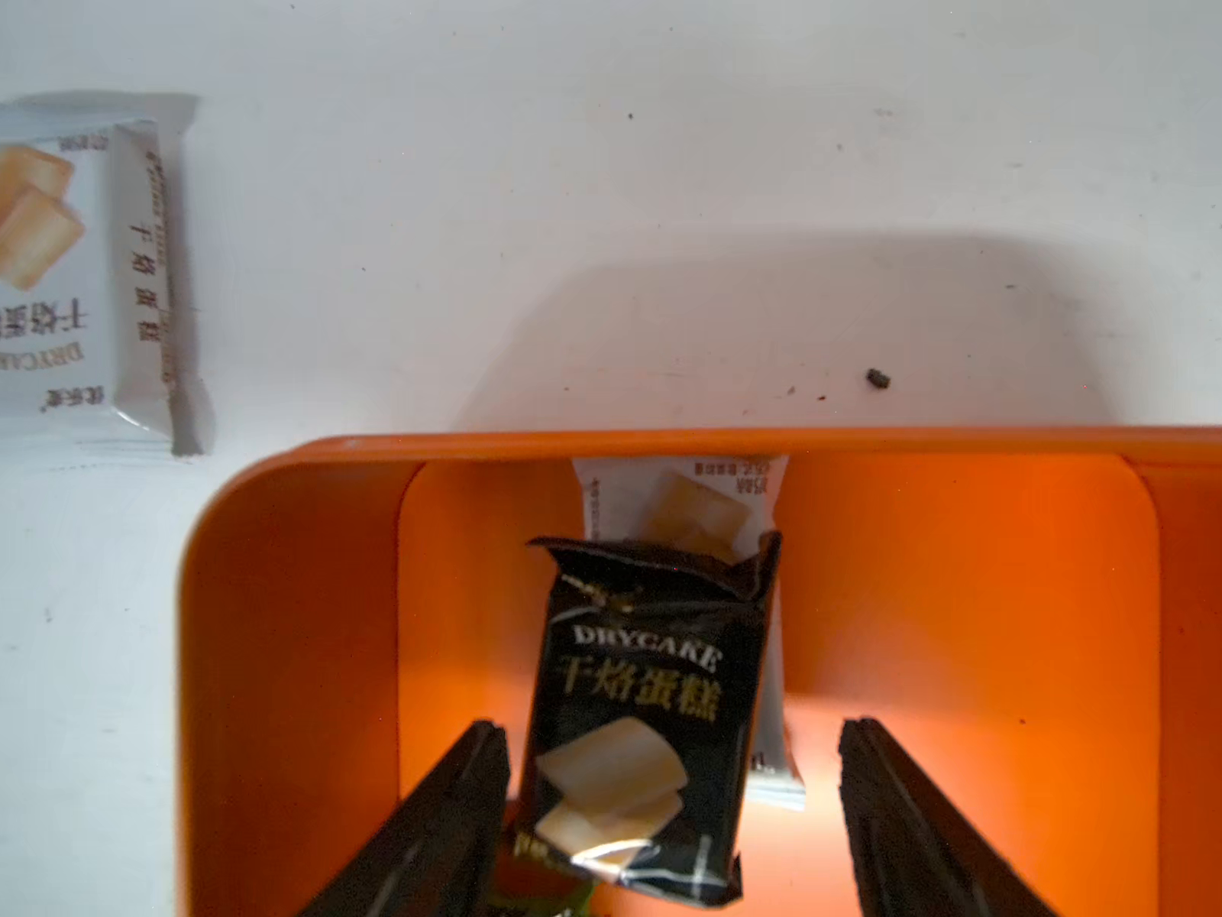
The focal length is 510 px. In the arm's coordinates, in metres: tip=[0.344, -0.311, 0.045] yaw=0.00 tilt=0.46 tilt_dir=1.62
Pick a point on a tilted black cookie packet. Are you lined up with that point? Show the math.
Tilted black cookie packet: pixel (648, 699)
Where the gripper would land: (676, 740)
Gap right in the image ≈ -0.005 m
Gap up in the image ≈ 0.006 m
Image right, in the arm's axes = (cos(yaw), sin(yaw)) = (cos(0.00), sin(0.00)) = (1.000, 0.000)
Image up, in the arm's axes = (-sin(yaw), cos(yaw)) = (0.000, 1.000)
Move = gap right * image right + gap up * image up = -0.005 * (1.000, 0.000) + 0.006 * (0.000, 1.000) = (-0.005, 0.006) m
Target = tip + move = (0.344, -0.311) + (-0.005, 0.006) = (0.339, -0.305) m
Length of the move = sqrt((-0.005)^2 + 0.006^2) = 0.008 m
Lined up (within 0.02 m)? 0.008 < 0.02, so yes
